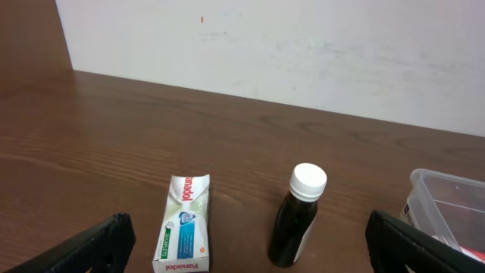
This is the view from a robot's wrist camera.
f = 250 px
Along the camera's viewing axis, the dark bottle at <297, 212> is 9 inches out.
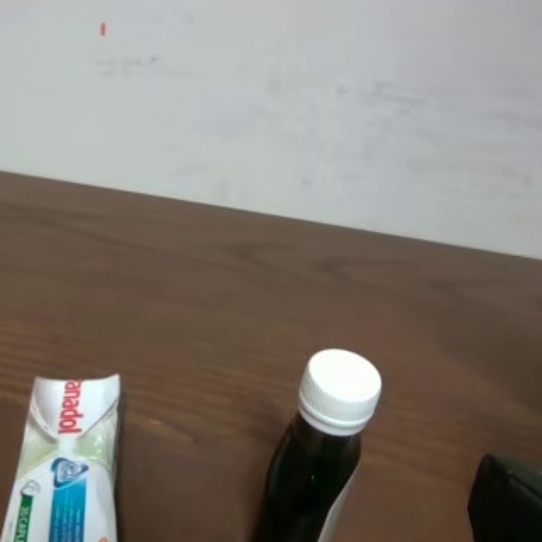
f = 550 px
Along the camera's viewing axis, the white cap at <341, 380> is 8 inches out.
